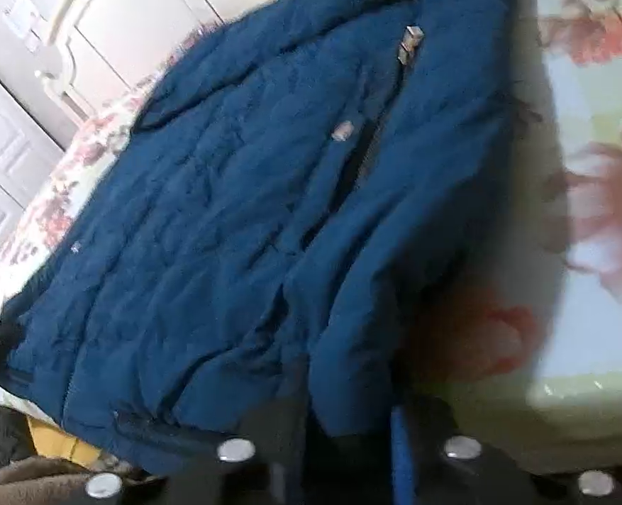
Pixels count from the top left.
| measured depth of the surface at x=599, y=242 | 12 centimeters |
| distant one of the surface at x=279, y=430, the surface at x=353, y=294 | the surface at x=353, y=294 |
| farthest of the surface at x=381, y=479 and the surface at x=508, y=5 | the surface at x=508, y=5 |
